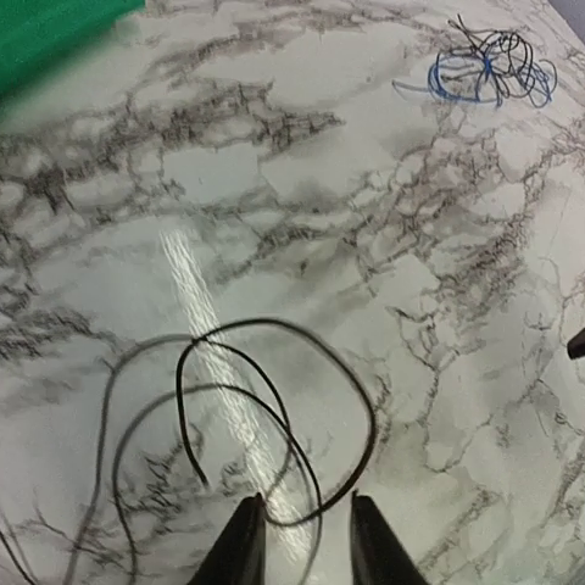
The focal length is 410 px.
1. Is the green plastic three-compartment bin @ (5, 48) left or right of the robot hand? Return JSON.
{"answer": "left"}
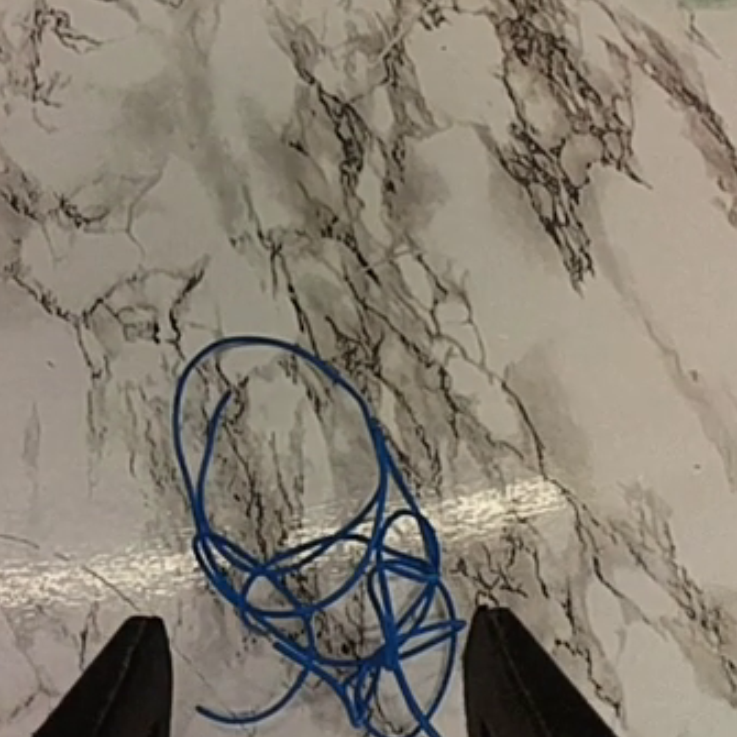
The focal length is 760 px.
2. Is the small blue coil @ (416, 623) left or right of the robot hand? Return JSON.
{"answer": "right"}
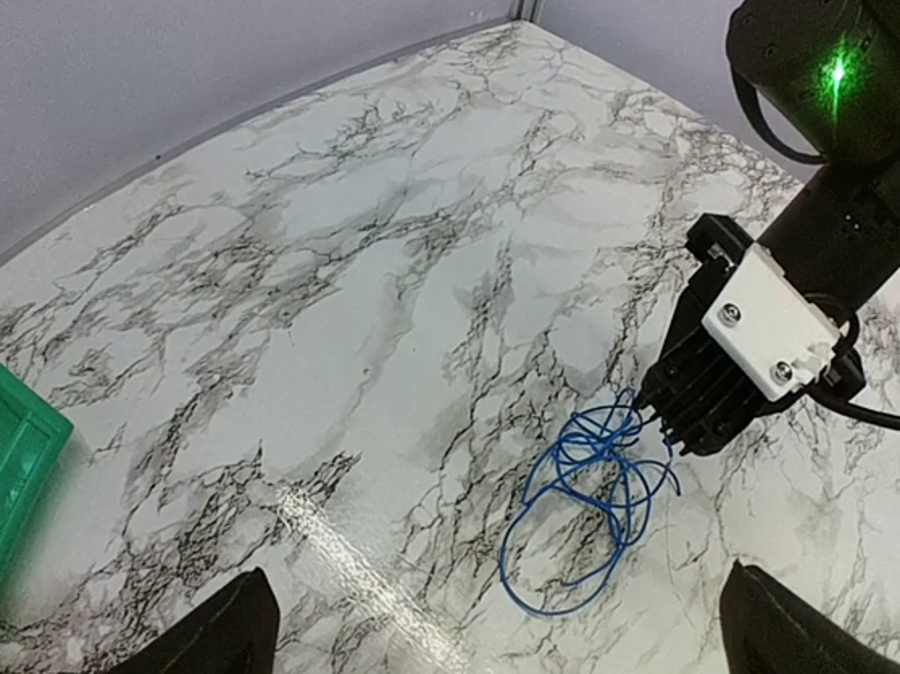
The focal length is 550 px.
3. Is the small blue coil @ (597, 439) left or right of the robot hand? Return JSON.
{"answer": "right"}
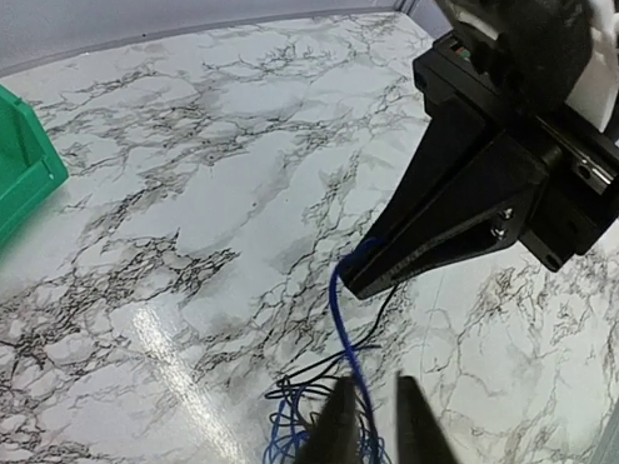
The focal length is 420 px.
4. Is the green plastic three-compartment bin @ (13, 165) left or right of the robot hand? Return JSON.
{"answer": "left"}
